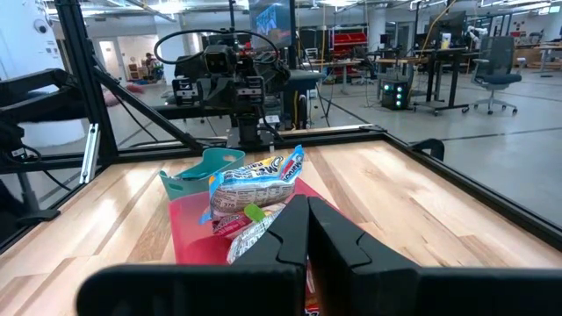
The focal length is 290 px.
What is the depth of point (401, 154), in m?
0.682
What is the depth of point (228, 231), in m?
0.342
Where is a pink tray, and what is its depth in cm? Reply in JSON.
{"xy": [205, 251], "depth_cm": 37.7}
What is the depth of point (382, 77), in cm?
499.8
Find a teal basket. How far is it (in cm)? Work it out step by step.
Location: (223, 154)
Opposite edges: (166, 189), (243, 152)
Apparent span = √((243 - 166)² + (189 - 152)²) = 85 px
Physical span ≈ 16.5 cm
Distance = focal length × physical span / apparent span = 290 × 16.5 / 85 = 56.3 cm
